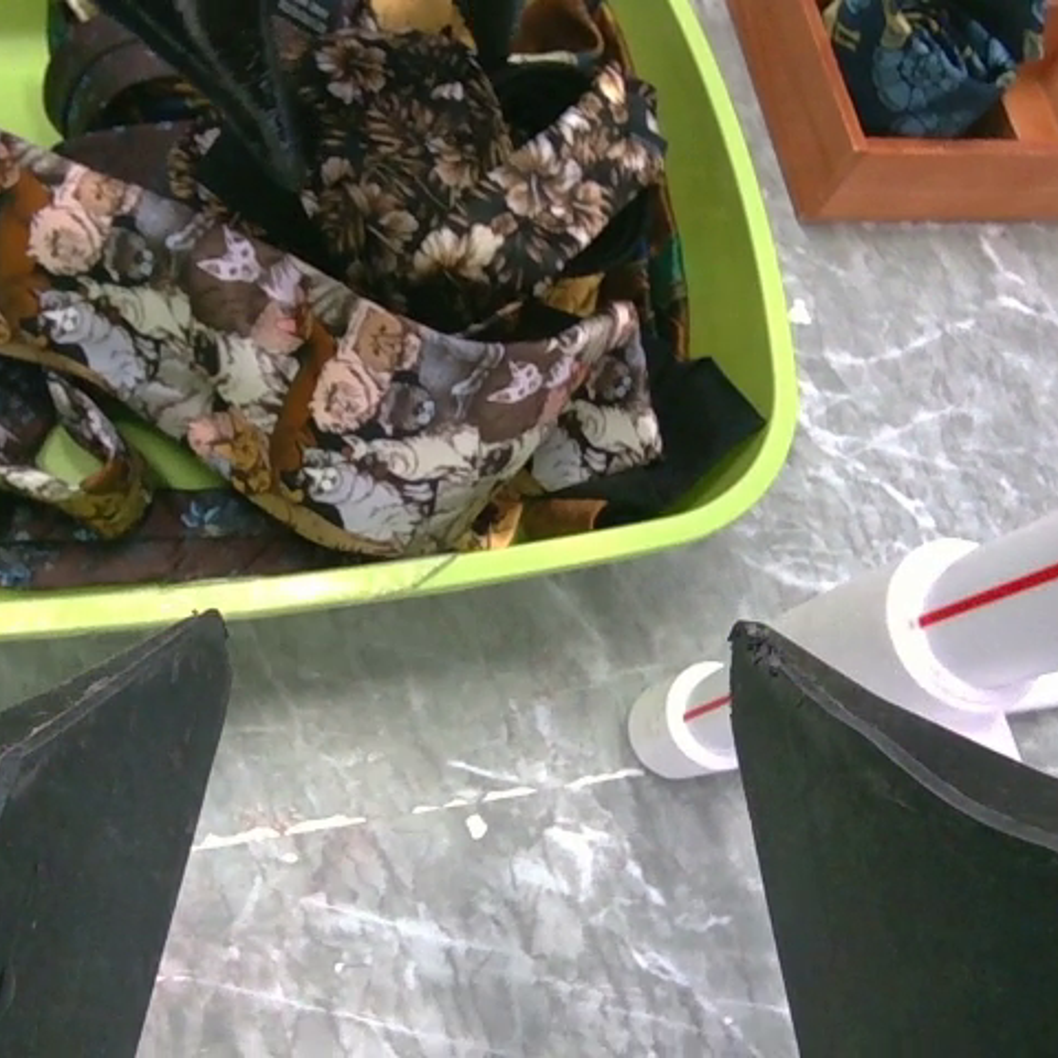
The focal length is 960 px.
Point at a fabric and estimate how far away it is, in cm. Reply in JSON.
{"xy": [929, 54], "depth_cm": 37.6}
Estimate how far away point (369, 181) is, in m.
0.281
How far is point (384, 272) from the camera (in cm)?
29.0
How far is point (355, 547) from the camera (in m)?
0.279
